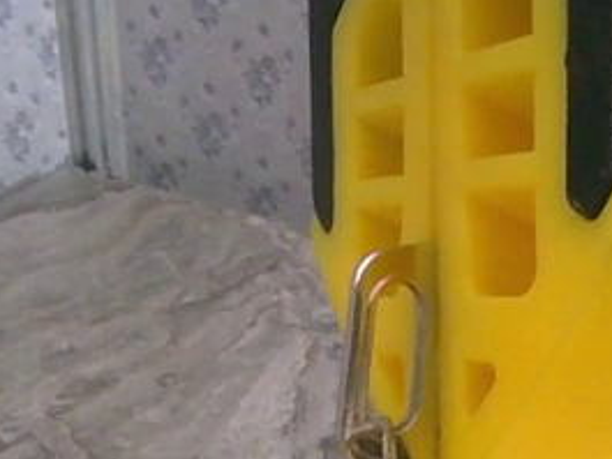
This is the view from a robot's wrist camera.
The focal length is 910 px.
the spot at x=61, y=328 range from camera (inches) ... 25.5
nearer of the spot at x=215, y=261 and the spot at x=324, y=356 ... spot at x=324, y=356
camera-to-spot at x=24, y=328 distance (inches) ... 25.5
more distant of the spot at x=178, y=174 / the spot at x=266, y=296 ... spot at x=178, y=174
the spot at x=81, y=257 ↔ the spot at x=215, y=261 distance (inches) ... 4.2
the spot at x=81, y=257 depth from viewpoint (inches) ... 29.2
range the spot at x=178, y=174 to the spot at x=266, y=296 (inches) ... 11.3
